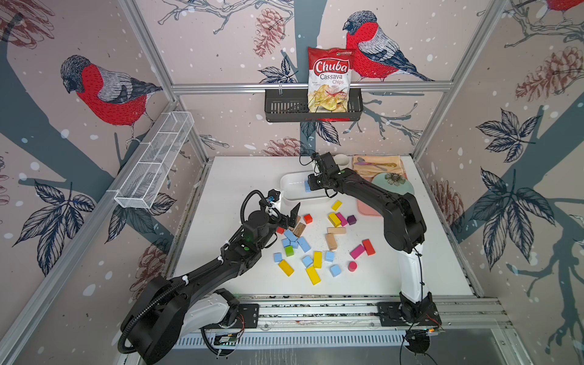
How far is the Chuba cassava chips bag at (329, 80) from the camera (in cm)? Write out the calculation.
Actual size ≈ 16.6 cm
Endpoints: (308, 79), (350, 80)
Size in pixels = √((350 − 308)² + (80 − 79)²) = 42 px
Focal length ≈ 220 px
Distance = focal length × actual size / size in pixels = 220 × 16.6 / 42 = 87.0 cm
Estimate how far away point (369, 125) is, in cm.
112.2
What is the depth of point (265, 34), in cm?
82.1
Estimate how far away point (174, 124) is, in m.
0.930
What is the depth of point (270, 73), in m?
0.925
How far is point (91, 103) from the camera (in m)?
0.611
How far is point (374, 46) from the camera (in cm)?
85.5
